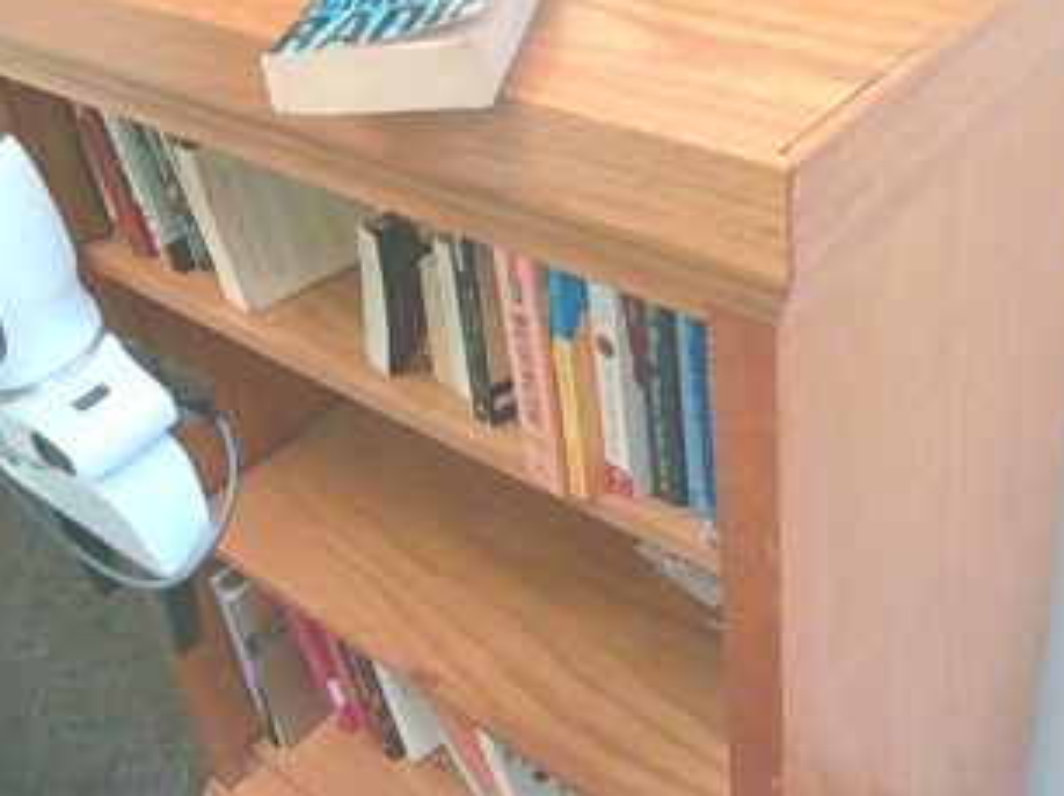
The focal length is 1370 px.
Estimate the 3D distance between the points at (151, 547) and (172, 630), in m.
0.112
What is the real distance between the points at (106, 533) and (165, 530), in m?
0.062
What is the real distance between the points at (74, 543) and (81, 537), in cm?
0.6
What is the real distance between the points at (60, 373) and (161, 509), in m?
0.089
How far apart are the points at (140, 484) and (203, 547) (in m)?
0.057
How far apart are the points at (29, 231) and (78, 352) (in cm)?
7.5
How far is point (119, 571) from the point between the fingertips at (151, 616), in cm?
4.3
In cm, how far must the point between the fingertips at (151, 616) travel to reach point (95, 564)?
5.0
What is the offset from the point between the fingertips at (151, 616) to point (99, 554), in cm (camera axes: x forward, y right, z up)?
0.8, -3.5, 3.8
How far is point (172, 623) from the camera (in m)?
0.816
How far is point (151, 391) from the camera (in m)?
0.735
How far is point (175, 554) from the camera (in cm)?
74.0
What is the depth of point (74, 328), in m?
0.729
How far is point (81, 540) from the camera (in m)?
0.869
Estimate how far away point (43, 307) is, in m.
0.709
